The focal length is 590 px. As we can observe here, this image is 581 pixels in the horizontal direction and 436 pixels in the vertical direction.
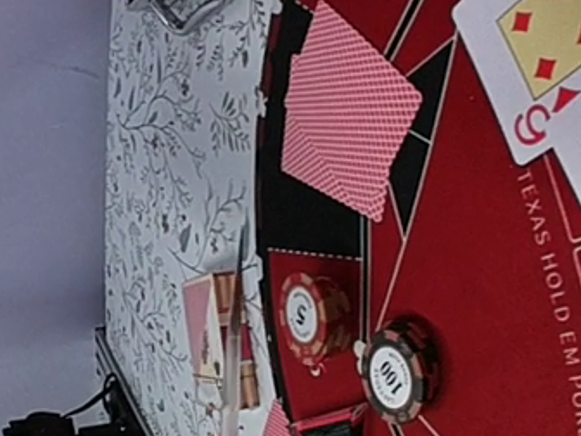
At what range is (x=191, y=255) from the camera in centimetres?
45.6

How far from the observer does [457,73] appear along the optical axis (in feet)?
0.668

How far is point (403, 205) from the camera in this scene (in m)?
0.236

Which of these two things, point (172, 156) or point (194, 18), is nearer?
point (194, 18)

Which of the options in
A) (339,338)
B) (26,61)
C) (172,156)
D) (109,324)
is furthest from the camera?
(109,324)

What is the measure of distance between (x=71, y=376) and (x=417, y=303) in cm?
75.0

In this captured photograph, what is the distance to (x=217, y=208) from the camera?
1.336 ft

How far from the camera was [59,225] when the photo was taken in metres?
0.760

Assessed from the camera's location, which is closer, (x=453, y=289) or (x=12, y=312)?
(x=453, y=289)

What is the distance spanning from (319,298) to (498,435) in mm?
100

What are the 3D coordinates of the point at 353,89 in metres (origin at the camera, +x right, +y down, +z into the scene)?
(0.029, -0.057, 0.258)

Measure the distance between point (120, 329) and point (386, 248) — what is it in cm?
51.8

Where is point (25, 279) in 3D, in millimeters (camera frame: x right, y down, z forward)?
(-367, 87, 760)

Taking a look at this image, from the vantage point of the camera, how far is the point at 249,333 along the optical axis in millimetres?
375

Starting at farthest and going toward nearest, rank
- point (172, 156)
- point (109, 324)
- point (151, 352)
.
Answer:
point (109, 324), point (151, 352), point (172, 156)

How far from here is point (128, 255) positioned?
0.624 meters

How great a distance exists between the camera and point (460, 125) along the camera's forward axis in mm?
205

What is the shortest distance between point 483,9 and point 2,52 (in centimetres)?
63.6

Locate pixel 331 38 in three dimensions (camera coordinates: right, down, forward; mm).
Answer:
(20, -84, 270)

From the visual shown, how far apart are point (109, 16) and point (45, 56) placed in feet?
0.318

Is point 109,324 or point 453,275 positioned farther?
point 109,324

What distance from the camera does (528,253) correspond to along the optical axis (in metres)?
0.183

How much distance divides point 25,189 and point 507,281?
679mm
